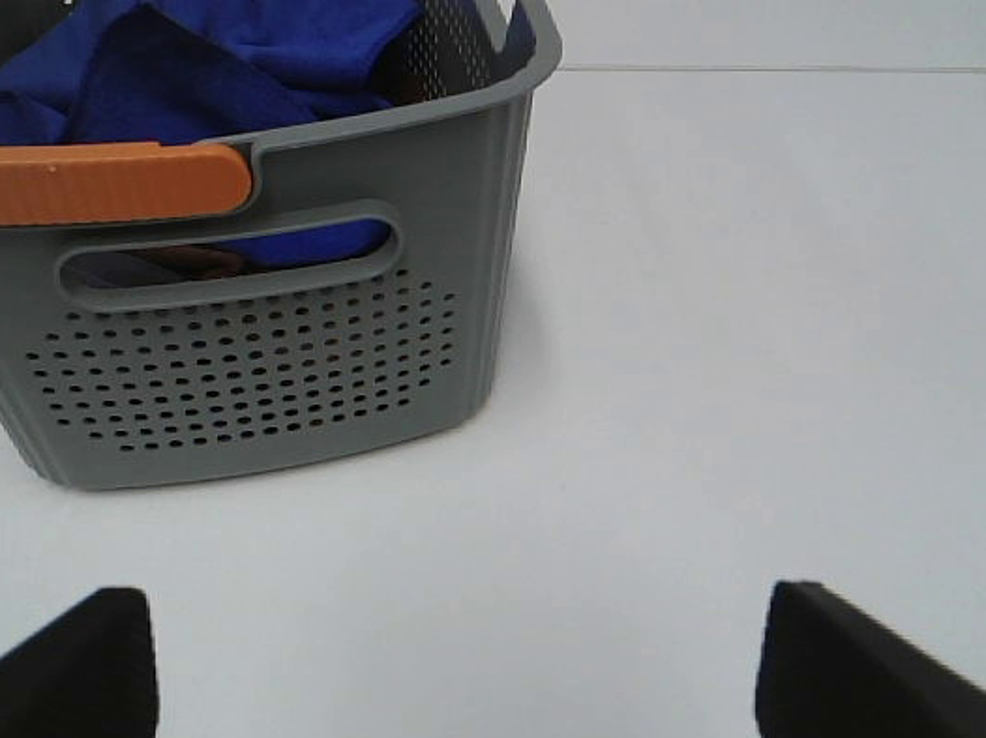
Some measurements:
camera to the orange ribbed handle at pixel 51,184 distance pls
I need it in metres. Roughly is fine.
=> 0.29
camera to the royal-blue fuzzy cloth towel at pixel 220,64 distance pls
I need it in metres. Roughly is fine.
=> 0.44
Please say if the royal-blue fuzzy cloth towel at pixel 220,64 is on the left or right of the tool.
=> left
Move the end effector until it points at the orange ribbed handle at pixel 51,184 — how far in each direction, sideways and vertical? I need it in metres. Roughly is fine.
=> left 0.12 / up 0.03
